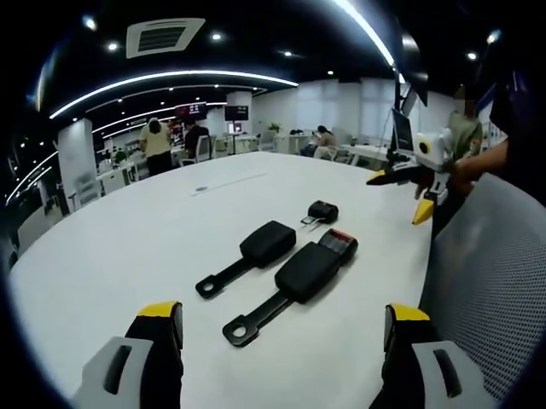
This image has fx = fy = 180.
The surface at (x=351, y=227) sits 0.326m from the camera.
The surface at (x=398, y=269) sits 0.220m from the camera.
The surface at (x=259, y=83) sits 4.426m from the camera.
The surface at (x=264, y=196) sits 0.450m from the camera.
